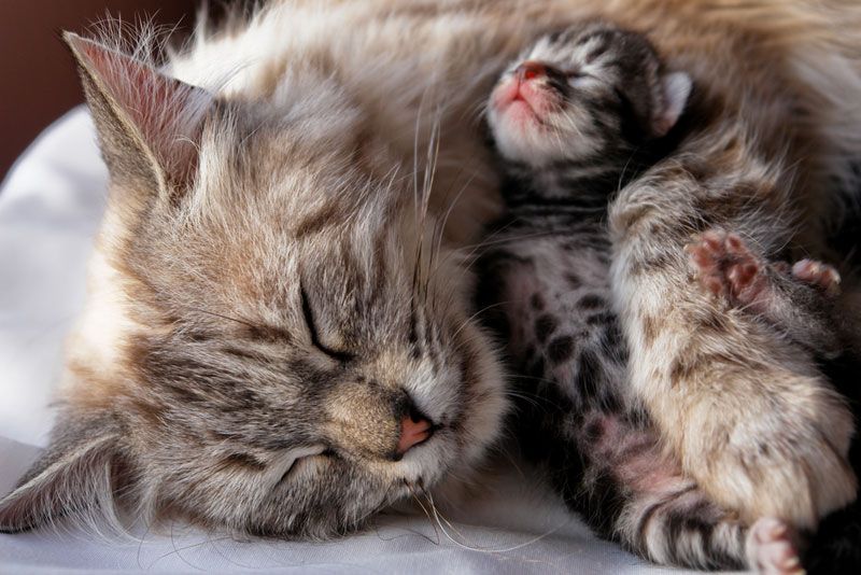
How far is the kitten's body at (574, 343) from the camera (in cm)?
63.4
